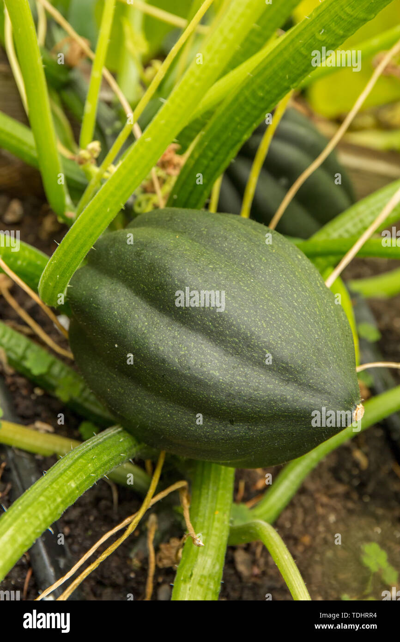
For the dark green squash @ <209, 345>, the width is 11 cm.
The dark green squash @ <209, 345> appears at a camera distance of 40 cm.
